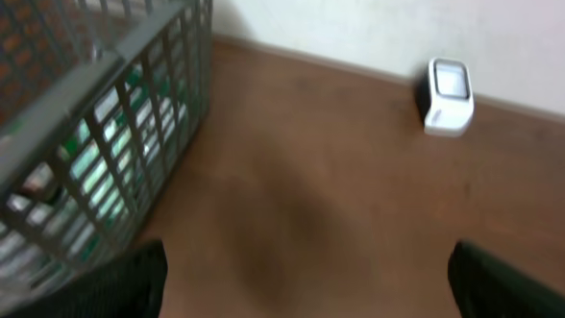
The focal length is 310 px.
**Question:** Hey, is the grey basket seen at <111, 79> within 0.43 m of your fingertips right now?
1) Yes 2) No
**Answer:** 1

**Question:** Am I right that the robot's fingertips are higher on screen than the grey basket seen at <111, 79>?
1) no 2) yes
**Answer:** 1

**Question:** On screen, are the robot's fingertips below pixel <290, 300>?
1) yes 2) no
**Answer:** 2

